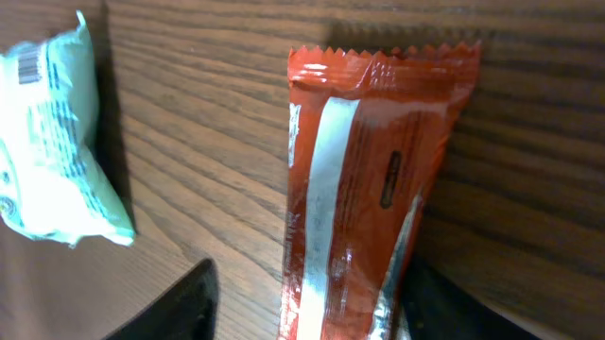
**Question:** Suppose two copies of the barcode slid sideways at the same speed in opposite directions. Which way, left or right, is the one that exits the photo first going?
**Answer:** left

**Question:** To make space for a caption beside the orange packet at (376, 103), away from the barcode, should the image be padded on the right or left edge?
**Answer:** right

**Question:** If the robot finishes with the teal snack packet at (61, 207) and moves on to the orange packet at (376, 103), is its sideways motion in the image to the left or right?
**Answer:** right

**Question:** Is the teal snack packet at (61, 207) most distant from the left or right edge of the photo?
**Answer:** right

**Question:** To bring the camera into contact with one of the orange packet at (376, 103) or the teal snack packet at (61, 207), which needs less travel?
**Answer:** the orange packet

